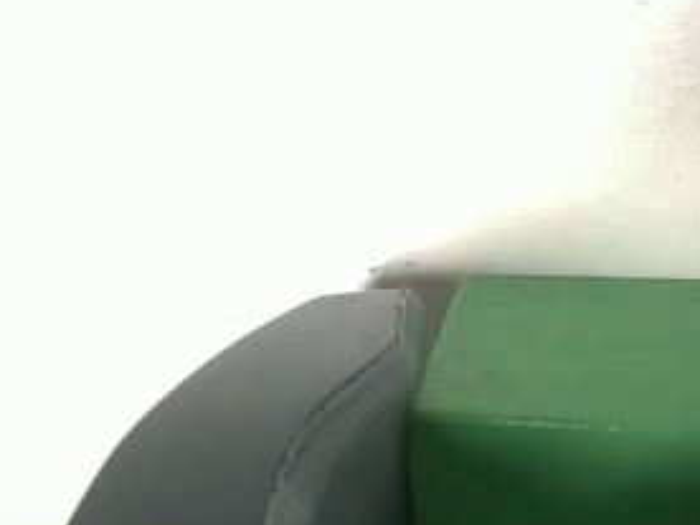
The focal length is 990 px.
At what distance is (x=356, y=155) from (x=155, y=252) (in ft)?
0.119

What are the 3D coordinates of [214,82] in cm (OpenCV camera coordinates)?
(-1.8, -2.4, 14.1)

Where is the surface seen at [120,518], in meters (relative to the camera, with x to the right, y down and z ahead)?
(-0.020, 0.023, 0.087)

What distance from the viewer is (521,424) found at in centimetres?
10.3

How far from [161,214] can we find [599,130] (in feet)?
0.213

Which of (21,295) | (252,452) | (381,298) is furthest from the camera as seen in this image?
(21,295)

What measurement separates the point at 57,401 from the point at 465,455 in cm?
9.1

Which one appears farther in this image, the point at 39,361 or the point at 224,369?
the point at 39,361

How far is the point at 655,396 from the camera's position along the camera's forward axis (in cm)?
10.5

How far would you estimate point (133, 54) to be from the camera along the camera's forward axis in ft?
0.470

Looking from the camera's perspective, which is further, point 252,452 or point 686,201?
point 686,201

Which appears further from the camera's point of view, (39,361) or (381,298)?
(39,361)

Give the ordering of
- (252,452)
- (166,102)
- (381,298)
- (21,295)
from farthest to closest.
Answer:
(21,295) → (166,102) → (381,298) → (252,452)

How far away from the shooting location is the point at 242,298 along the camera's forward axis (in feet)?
0.504

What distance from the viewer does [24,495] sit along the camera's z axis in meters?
0.183

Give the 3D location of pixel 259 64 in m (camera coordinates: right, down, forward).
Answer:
(-0.012, -0.026, 0.139)

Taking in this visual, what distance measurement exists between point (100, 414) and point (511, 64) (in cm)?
9.1

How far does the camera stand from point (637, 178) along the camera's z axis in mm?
130

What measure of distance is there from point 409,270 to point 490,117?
25 mm

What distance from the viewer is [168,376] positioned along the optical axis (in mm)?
163

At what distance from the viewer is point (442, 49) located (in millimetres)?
131

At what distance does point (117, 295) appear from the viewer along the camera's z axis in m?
0.159

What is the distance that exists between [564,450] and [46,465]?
109mm
